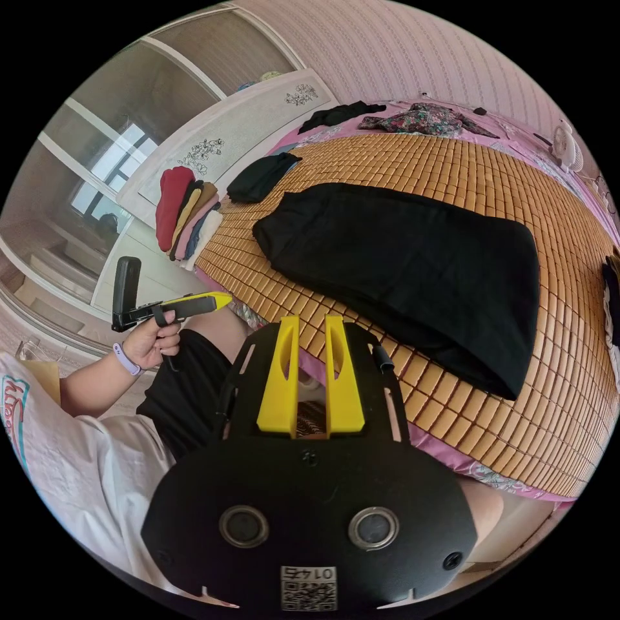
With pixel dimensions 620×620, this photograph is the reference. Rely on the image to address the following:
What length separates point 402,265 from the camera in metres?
0.254

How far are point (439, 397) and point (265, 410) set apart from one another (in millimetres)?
225

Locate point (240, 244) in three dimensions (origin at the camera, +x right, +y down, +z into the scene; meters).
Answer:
(-0.228, -0.228, 0.529)

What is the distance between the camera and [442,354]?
18.8cm

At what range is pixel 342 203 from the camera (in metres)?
0.350

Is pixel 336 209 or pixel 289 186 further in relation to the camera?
pixel 289 186

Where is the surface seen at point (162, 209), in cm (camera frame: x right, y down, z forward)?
(-60.5, -42.9, 50.9)

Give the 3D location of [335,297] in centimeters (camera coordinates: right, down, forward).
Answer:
(3.9, -3.0, 29.4)

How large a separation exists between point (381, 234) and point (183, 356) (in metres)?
0.438

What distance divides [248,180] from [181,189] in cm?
27.3

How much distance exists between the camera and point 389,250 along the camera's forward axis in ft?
0.893

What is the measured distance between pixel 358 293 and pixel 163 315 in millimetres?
291

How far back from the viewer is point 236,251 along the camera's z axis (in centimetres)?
52.2

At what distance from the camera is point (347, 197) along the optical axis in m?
0.349

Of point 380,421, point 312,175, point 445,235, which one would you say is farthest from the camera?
point 312,175

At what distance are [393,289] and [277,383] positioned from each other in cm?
22.7

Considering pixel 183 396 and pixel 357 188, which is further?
pixel 357 188

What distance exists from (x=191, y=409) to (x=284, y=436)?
0.303m

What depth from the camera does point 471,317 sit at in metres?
0.184

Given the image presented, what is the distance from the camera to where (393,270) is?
25.7cm

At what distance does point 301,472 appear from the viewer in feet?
0.131

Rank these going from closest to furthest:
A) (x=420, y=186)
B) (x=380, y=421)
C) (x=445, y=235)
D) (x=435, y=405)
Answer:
(x=380, y=421) < (x=435, y=405) < (x=445, y=235) < (x=420, y=186)

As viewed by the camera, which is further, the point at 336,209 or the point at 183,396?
the point at 336,209
